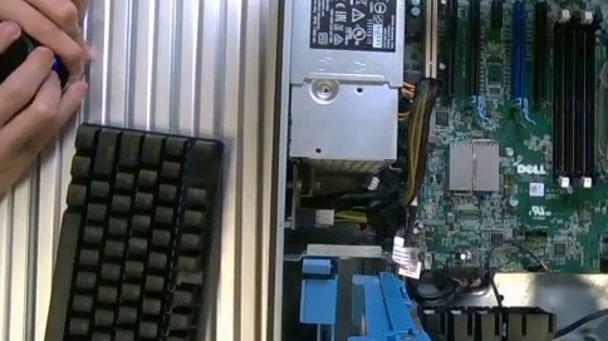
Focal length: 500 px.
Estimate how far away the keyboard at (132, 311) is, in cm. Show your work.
Real size ≈ 12.2 cm
Endpoints: (51, 298), (197, 322)
Apparent size = √((197 − 51)² + (322 − 298)²) = 148 px
Depth = focal length × real size ÷ apparent size = 500 × 12.2 ÷ 148 = 41.2 cm
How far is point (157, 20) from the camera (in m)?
0.453
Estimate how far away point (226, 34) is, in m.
0.456
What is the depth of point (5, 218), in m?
0.441
